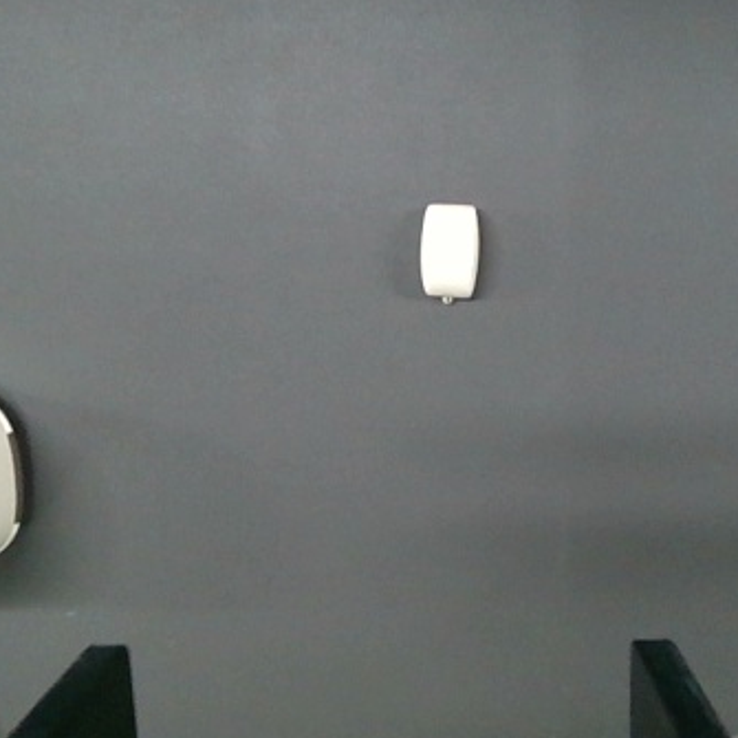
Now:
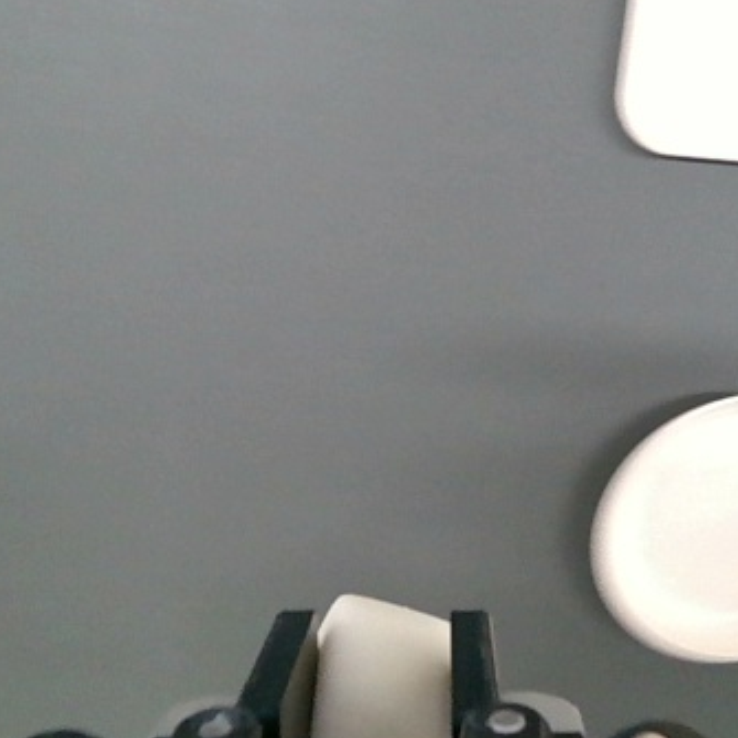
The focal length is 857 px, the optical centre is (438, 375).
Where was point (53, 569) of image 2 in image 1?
[455, 652]
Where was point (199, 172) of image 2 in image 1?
[603, 306]
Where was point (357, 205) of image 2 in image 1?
[737, 326]
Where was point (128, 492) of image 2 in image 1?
[526, 582]
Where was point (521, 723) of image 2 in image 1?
on the gripper
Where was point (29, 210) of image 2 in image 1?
[459, 343]
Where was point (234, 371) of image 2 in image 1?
[624, 472]
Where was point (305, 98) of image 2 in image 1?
[695, 239]
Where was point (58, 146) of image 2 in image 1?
[486, 290]
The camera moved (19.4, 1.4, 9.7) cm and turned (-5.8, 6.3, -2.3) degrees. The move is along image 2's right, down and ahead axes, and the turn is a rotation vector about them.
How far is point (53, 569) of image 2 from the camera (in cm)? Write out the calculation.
Same point in image 1: (455, 652)
Lens distortion: small
Corrected for the turn = (455, 652) rotated by (5.8, -6.3, 2.3) degrees = (352, 558)
Parallax in x = 352 - 53 = 299 px
Pixels from centre = 352 - 438 = -86 px
Depth = (focal length * move right - pixels from centre * move ahead) / parallax = (857 * 19.4 - (-86) * 9.7) / 299 = (16625.8 - (-834.2)) / 299 = 17460 / 299 = 58.4 cm
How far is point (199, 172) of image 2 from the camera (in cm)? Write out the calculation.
Same point in image 1: (603, 306)
Lens distortion: small
Corrected for the turn = (603, 306) rotated by (5.8, -6.3, 2.3) degrees = (513, 224)
Parallax in x = 513 - 199 = 314 px
Pixels from centre = 513 - 438 = 75 px
Depth = (focal length * move right - pixels from centre * move ahead) / parallax = (857 * 19.4 - 75 * 9.7) / 314 = (16625.8 - 727.5) / 314 = 15898.3 / 314 = 50.6 cm
